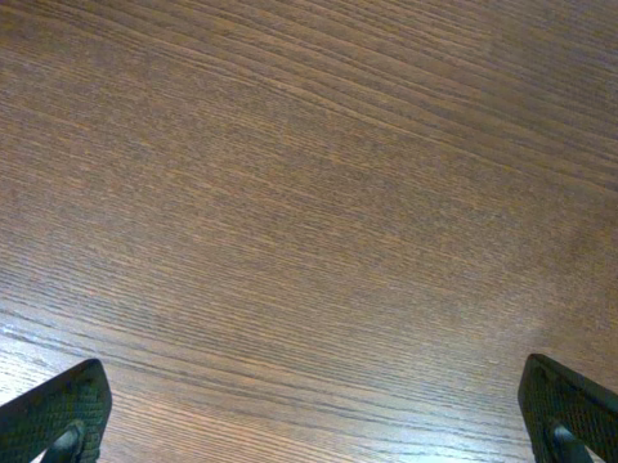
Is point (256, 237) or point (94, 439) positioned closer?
point (94, 439)

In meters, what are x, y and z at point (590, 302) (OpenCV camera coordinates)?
(0.155, 0.039, 0.224)

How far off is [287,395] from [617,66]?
9.75 inches

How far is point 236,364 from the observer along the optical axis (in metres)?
0.23

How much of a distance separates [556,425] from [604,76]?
20.9 cm

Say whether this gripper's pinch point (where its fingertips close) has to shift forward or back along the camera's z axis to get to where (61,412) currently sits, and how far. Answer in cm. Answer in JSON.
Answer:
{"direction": "back", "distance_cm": 1.8}

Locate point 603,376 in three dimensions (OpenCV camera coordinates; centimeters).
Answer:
(16.5, 8.1, 22.8)

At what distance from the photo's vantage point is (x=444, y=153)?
0.712ft

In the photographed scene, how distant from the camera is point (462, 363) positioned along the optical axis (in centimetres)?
22.7

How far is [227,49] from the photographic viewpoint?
0.695 ft

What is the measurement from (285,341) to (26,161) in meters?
0.16

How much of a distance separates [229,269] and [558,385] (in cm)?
16.8

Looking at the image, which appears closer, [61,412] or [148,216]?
[61,412]

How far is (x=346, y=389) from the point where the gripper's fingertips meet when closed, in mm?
144

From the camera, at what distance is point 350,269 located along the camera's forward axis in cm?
22.2

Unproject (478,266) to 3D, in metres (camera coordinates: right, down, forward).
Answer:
(0.091, 0.019, 0.222)

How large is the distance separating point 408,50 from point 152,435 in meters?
0.25

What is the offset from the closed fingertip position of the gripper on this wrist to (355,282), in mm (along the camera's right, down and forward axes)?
(24, -7, 128)

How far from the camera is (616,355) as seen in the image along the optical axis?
227 millimetres

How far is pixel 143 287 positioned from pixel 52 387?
0.15m

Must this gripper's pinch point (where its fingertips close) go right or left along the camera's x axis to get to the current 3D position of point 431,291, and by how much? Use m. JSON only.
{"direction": "right", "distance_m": 0.065}

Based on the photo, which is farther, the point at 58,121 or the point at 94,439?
the point at 58,121

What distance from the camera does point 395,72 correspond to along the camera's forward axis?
0.21 m

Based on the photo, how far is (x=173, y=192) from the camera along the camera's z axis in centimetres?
21.8

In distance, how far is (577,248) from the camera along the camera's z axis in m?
0.22
